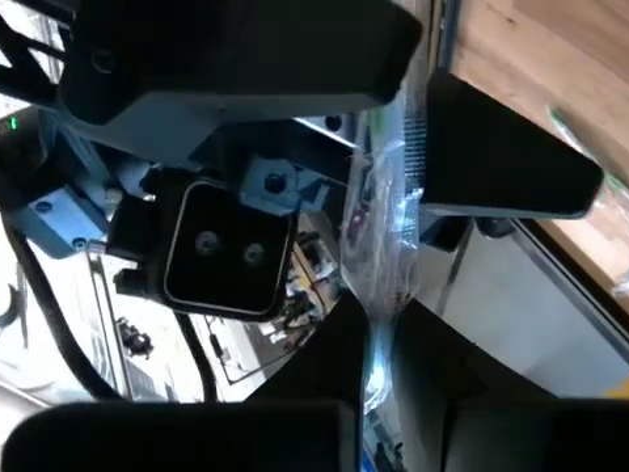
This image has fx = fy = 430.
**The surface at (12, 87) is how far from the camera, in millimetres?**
Somewhere near 116 millimetres.

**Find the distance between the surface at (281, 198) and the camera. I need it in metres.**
Close to 0.154 metres.

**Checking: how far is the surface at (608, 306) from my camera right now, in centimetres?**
Depth: 53.5 centimetres.

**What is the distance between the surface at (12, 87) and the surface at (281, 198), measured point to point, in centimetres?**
About 8.1 centimetres.

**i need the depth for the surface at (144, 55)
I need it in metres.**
I'd estimate 0.098 metres.

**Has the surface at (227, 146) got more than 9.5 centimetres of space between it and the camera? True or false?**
true

